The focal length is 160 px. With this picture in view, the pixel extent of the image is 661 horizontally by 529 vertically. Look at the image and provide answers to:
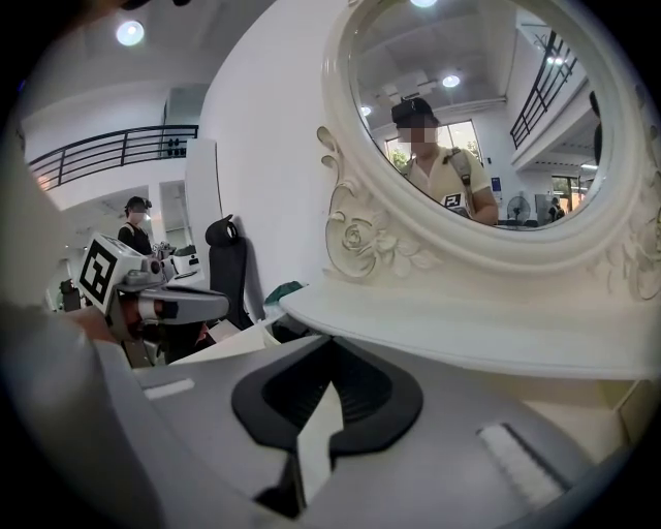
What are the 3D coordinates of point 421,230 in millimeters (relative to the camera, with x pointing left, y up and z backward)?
(-122, 42, -196)

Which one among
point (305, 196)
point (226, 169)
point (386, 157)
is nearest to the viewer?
point (386, 157)

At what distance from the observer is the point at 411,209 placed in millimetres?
196

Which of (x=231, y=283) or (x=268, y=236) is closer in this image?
(x=268, y=236)

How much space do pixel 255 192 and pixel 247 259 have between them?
426 millimetres

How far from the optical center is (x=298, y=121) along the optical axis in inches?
13.52

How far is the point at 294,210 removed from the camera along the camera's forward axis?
0.45 m

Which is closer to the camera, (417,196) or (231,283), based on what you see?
(417,196)

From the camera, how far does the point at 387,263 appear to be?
0.26 metres

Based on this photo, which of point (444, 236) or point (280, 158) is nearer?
point (444, 236)

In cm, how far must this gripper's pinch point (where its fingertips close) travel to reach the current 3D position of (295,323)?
13.0

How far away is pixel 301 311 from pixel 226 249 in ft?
2.71

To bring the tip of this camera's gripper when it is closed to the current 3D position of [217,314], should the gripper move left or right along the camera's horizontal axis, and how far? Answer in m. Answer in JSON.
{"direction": "left", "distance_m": 0.131}

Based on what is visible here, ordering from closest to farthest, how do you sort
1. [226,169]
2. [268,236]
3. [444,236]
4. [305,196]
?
1. [444,236]
2. [305,196]
3. [268,236]
4. [226,169]

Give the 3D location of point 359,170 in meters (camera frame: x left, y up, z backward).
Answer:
(-0.043, 0.146, -0.230)

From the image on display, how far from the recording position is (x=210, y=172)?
38.02 inches

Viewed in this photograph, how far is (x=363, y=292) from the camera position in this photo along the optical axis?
27.3 cm

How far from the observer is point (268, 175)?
1.659 feet

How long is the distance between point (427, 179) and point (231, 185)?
1.05 metres

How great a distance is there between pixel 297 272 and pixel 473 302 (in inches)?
18.42

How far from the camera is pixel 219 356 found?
0.25 m

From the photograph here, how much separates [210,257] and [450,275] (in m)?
1.28

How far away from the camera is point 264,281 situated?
29.39 inches

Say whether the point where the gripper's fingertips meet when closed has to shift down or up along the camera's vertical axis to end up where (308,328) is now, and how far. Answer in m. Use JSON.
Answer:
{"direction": "down", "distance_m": 0.042}

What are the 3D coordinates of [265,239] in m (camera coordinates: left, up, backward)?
(0.287, 0.093, -0.626)

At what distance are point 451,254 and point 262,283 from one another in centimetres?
81.1

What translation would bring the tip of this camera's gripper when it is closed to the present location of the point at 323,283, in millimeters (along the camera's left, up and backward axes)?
(15, 2, -240)
